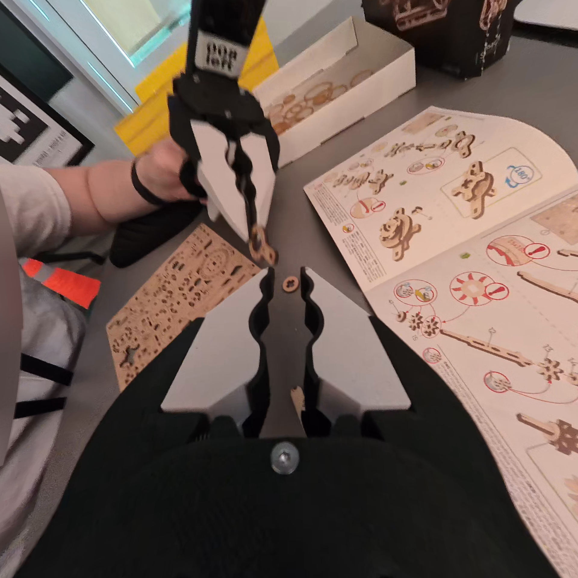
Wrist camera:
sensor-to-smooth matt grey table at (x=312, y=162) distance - 0.278 m
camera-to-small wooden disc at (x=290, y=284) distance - 0.212 m
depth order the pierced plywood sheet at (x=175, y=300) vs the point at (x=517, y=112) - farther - the pierced plywood sheet at (x=175, y=300)
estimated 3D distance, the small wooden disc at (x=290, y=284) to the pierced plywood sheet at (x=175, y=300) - 0.142 m
